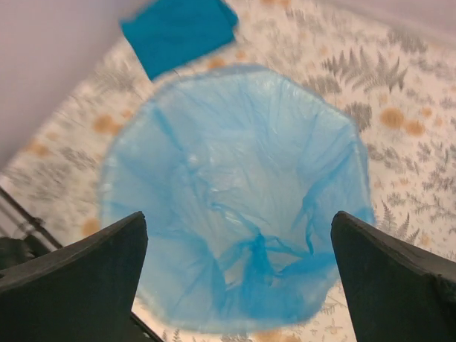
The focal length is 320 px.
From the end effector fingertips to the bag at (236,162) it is 23 centimetres.
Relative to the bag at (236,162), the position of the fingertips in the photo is lower.
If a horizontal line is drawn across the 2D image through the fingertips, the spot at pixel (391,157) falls above it.
